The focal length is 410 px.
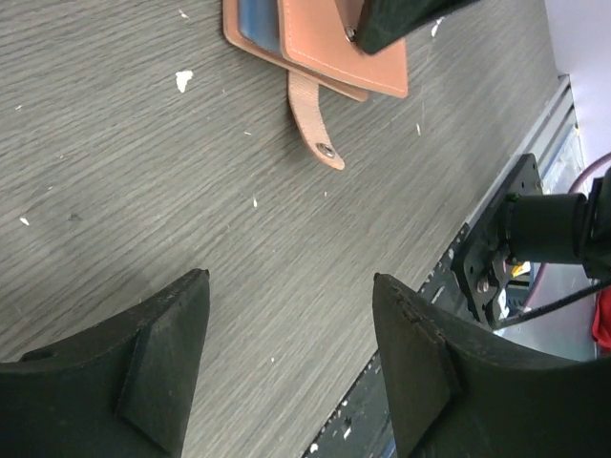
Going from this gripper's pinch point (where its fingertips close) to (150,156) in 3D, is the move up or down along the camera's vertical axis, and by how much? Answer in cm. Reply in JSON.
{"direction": "up", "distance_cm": 4.7}

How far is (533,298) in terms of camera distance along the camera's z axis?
439 millimetres

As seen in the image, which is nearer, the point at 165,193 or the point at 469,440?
the point at 469,440

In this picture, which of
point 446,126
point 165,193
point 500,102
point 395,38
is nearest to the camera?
point 165,193

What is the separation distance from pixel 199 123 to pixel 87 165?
0.165ft

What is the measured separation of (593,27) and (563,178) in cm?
18.8

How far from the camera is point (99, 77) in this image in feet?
0.487

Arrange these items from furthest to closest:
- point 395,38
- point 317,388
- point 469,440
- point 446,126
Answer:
1. point 446,126
2. point 317,388
3. point 395,38
4. point 469,440

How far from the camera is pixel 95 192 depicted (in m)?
0.147

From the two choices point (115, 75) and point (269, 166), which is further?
point (269, 166)

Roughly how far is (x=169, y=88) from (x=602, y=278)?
0.343 meters

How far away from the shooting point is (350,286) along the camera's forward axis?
247 millimetres

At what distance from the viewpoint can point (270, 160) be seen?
0.204 meters

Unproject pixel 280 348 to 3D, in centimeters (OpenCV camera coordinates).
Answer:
(-1.3, 6.0, 20.8)

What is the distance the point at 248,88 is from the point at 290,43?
0.031m

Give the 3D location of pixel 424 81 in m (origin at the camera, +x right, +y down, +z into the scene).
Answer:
(0.087, -0.109, 0.305)

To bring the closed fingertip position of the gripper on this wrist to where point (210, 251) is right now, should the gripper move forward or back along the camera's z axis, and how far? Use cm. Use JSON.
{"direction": "forward", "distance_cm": 3.1}

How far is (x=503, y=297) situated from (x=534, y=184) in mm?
129

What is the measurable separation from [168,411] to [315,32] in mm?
165

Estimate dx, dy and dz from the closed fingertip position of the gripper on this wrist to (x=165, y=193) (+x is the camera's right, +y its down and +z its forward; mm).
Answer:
(-51, -33, 17)

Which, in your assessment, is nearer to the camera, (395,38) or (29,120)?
(29,120)

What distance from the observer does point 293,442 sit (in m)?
0.213

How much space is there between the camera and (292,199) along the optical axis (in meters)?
0.214

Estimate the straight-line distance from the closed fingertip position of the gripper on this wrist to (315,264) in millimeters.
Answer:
77

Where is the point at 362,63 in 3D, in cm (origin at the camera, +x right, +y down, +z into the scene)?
(2.9, -8.4, 21.1)

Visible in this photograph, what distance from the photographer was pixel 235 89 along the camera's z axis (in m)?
0.190

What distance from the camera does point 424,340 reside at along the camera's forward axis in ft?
0.294
